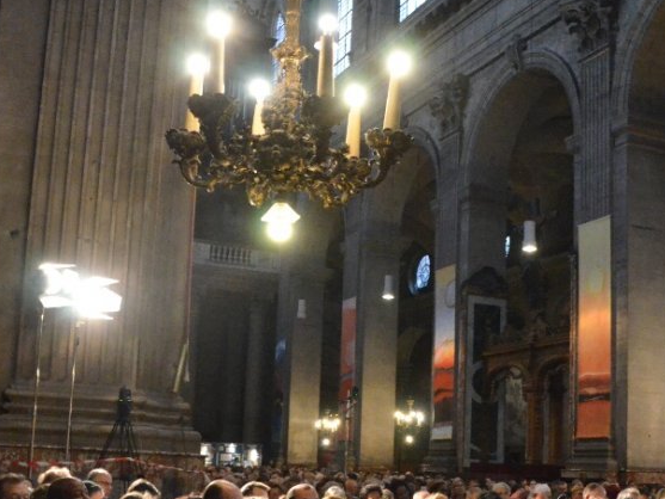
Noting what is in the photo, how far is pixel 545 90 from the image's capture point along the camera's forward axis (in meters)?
20.2

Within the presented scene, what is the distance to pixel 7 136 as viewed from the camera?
30.5 ft

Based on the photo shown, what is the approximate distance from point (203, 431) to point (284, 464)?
765 cm

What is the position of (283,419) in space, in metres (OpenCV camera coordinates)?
(-1.33, 4.64, 27.09)

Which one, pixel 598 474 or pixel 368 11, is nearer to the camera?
pixel 598 474

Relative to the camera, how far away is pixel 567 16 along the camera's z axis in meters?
17.0

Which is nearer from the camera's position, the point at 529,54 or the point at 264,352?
the point at 529,54

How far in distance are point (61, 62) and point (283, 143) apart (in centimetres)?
223

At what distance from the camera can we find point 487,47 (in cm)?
1991

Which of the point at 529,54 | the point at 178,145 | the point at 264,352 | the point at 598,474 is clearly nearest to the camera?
the point at 178,145

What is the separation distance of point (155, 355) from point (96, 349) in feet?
1.94

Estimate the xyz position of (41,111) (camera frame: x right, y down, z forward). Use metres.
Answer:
(-2.64, -1.24, 9.33)

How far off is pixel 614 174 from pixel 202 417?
64.2ft

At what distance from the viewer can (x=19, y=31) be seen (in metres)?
9.47

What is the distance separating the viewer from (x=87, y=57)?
9.49 meters

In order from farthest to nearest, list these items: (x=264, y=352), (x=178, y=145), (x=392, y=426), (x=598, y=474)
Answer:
1. (x=264, y=352)
2. (x=392, y=426)
3. (x=598, y=474)
4. (x=178, y=145)

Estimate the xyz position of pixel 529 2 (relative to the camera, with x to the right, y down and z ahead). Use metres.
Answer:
(3.65, -4.54, 18.58)

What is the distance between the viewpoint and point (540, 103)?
22320 millimetres

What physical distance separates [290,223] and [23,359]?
268cm

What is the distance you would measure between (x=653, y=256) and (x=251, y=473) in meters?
7.42

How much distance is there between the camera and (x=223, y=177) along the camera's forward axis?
9.22 m

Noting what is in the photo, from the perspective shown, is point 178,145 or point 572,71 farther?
point 572,71

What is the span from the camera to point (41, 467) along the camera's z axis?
8.15 m
